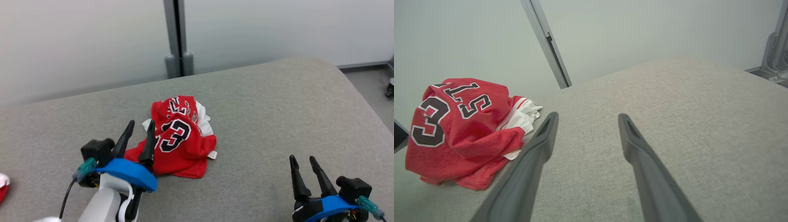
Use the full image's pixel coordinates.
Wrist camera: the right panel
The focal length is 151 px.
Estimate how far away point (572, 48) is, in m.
0.667
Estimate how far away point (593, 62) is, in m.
0.703
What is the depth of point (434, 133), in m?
0.205
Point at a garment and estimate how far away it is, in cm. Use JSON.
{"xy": [462, 129], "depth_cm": 19.5}
